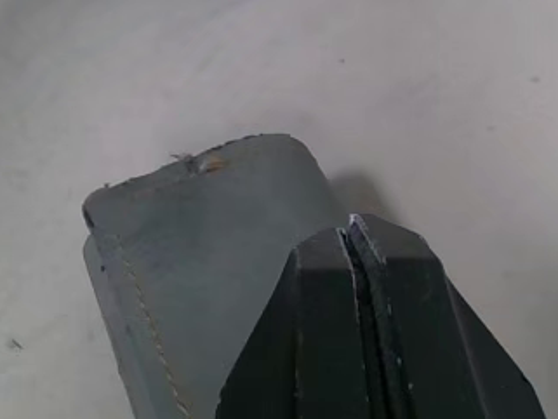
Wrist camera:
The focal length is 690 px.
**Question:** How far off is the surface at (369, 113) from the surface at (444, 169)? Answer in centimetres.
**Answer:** 2.8

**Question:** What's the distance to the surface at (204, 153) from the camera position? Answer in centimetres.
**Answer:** 14.6

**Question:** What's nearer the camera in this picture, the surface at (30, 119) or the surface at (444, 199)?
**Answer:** surface at (444, 199)

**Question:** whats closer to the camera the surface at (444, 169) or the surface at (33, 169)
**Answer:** surface at (444, 169)

